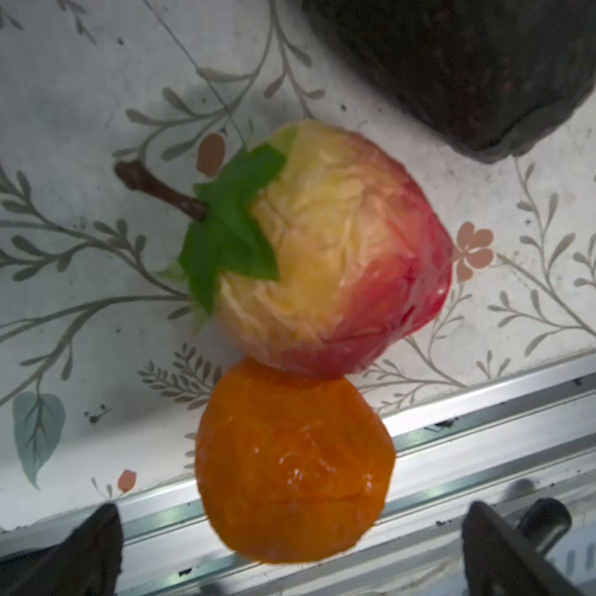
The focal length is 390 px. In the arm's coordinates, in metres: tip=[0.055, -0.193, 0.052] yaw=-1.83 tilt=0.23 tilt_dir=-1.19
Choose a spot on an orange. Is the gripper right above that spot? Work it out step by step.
Orange: at (291, 460)
Where the gripper would land: (287, 527)
Offset right in the picture ≈ 0.000 m
Offset up in the picture ≈ 0.018 m
Picture right, in the arm's axes = (cos(yaw), sin(yaw)) = (cos(-1.83), sin(-1.83)) = (-0.256, -0.967)
Picture up, in the arm's axes = (-sin(yaw), cos(yaw)) = (0.967, -0.256)
Move = offset right × picture right + offset up × picture up = 0.000 × (-0.256, -0.967) + 0.018 × (0.967, -0.256) = (0.017, -0.005) m
New position = tip + move = (0.055, -0.193) + (0.017, -0.005) = (0.072, -0.198) m
Distance to move = √(0.017² + (-0.005)²) = 0.018 m
Lined up (within 0.02 m)? 0.018 < 0.02, so yes
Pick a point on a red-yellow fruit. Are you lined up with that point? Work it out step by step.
Red-yellow fruit: at (335, 250)
Where the gripper would land: (287, 527)
Offset right in the picture ≈ 0.008 m
Offset up in the picture ≈ 0.065 m
Picture right, in the arm's axes = (cos(yaw), sin(yaw)) = (cos(-1.83), sin(-1.83)) = (-0.256, -0.967)
Picture up, in the arm's axes = (-sin(yaw), cos(yaw)) = (0.967, -0.256)
Move = offset right × picture right + offset up × picture up = 0.008 × (-0.256, -0.967) + 0.065 × (0.967, -0.256) = (0.061, -0.024) m
New position = tip + move = (0.055, -0.193) + (0.061, -0.024) = (0.116, -0.217) m
Distance to move = √(0.061² + (-0.024)²) = 0.066 m
Lined up (within 0.02 m)? 0.066 ≥ 0.02, so no
